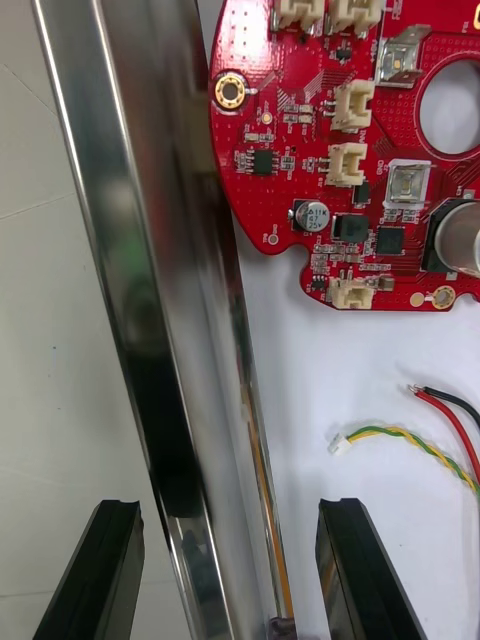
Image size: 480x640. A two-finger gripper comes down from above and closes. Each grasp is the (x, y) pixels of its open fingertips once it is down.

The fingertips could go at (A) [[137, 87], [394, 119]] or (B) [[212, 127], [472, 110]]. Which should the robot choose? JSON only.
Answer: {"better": "B", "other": "blocked"}

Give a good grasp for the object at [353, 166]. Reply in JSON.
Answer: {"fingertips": [[278, 135], [410, 142]]}

